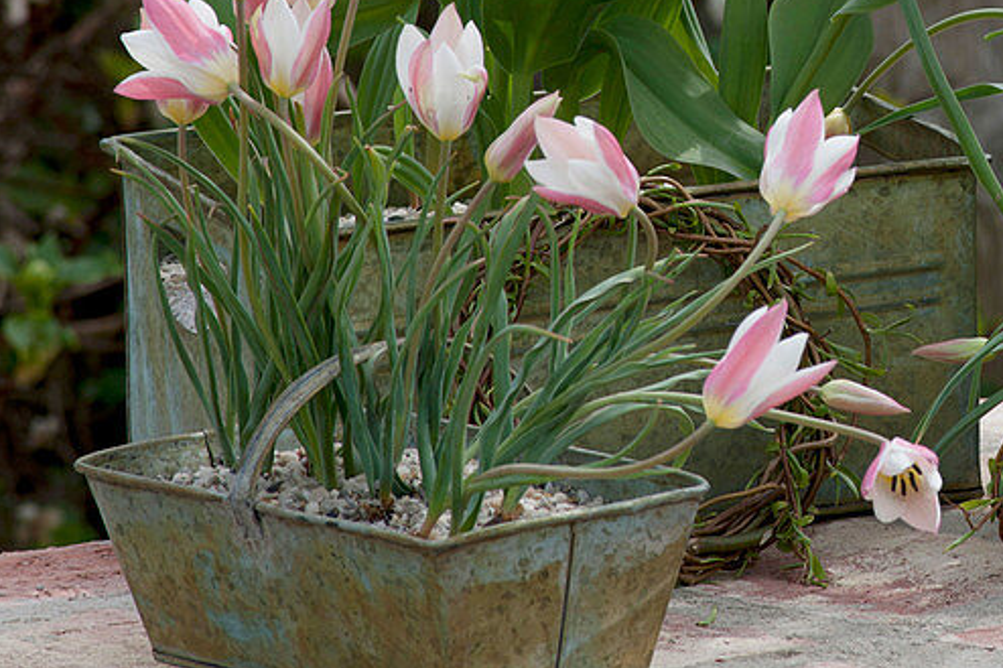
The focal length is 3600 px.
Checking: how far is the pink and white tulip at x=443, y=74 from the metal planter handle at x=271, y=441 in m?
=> 0.15 metres
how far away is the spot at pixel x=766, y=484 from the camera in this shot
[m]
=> 1.55 metres
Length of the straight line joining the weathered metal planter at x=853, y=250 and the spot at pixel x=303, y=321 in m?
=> 0.30 metres
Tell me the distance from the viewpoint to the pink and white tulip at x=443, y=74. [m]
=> 1.31 metres
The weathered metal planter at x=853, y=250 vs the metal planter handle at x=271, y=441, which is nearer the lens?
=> the metal planter handle
